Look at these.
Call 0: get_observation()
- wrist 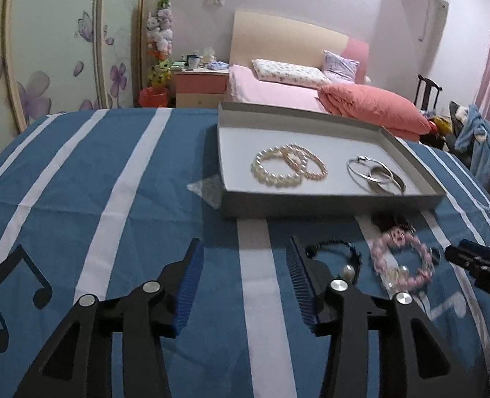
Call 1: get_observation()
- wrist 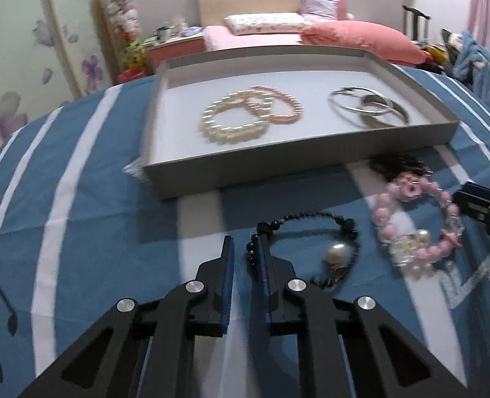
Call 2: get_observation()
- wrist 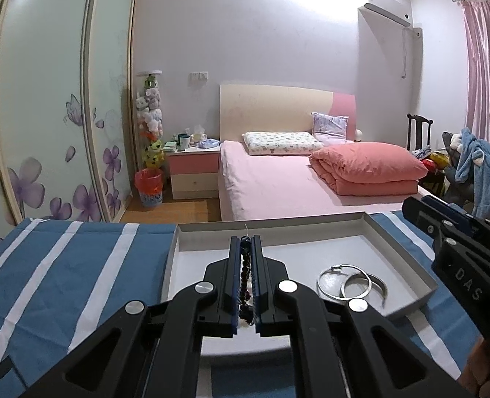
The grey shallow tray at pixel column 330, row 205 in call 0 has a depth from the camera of 20.4 cm.
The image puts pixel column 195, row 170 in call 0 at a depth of 24.9 cm.
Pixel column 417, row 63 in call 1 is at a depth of 89.9 cm.
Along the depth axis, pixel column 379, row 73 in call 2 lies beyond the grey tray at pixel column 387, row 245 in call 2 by 174.4 cm.
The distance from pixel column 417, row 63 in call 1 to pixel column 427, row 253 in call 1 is 151.3 cm.
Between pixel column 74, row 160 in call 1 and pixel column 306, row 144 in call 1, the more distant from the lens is pixel column 74, row 160 in call 1.
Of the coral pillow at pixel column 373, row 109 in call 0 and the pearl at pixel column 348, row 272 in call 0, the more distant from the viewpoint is the coral pillow.
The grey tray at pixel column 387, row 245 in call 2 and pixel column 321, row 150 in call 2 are 124.5 cm apart.
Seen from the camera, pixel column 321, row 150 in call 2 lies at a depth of 144.4 cm.
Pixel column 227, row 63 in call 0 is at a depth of 186.3 cm.
